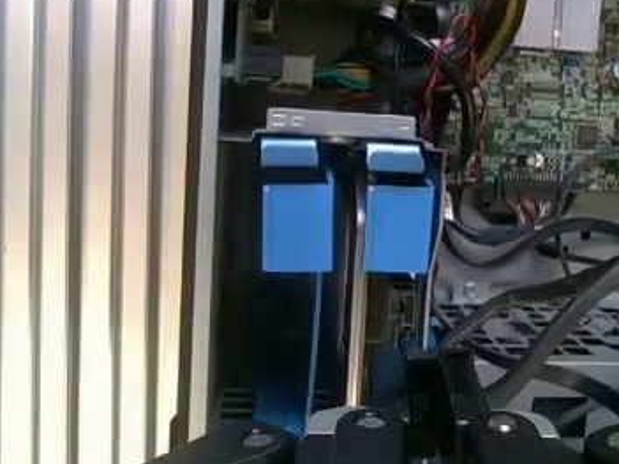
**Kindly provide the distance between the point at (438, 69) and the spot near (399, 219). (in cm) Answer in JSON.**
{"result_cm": 9.6}

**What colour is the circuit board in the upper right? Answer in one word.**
Green

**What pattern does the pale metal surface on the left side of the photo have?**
It has long parallel ridges running up and down the photo.

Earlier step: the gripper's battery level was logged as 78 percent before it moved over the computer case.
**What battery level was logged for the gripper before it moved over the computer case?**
The battery level was logged as 78 percent.

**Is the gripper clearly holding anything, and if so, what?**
Nothing clearly visible

